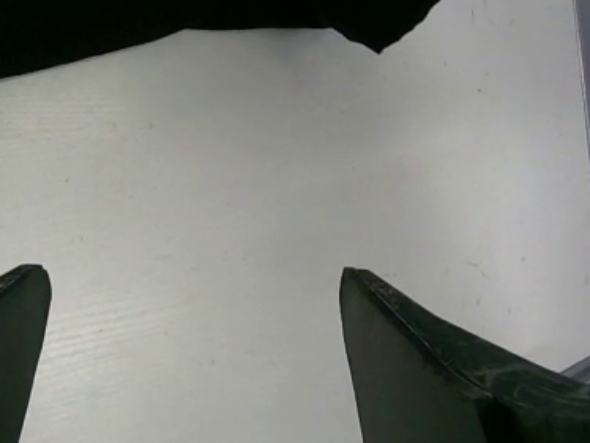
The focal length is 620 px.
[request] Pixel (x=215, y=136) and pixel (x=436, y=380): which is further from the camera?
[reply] pixel (x=215, y=136)
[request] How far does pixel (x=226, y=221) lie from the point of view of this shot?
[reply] 415mm
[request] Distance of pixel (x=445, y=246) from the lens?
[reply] 566mm
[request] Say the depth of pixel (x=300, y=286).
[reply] 457mm
